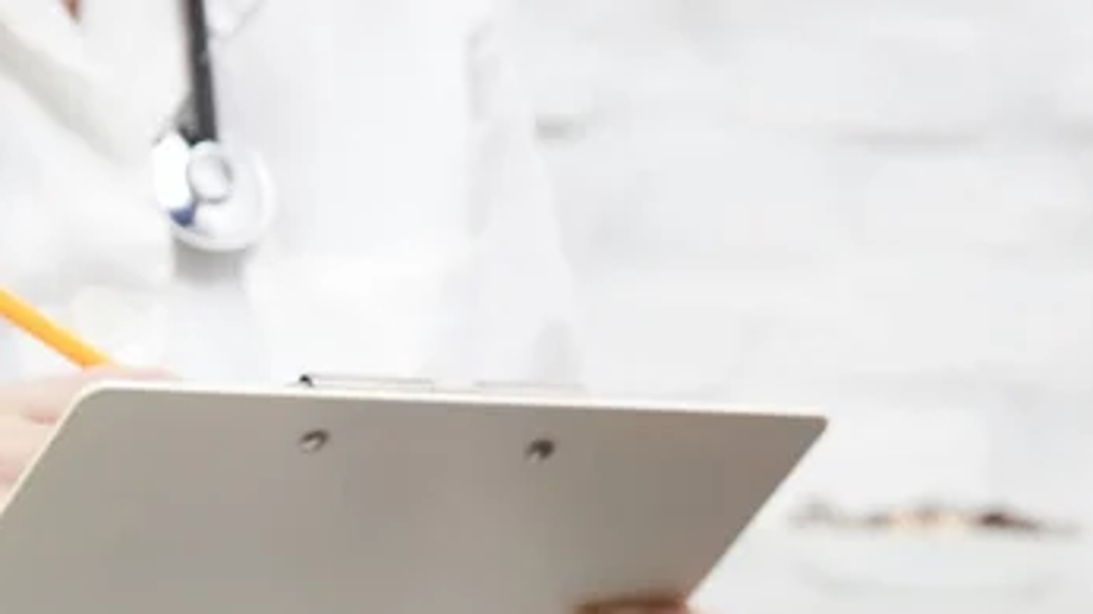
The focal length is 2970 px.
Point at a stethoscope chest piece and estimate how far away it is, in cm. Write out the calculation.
Pixel: (212, 190)
Endpoints: (155, 143), (263, 234)
Span in the image = √((263 − 155)² + (234 − 143)²) = 141 px
True span ≈ 5.0 cm
Distance = focal length × true span ÷ span in the image = 2970 × 5.0 ÷ 141 = 105.3 cm
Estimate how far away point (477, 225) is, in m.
1.142
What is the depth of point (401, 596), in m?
0.798
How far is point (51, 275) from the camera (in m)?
0.989
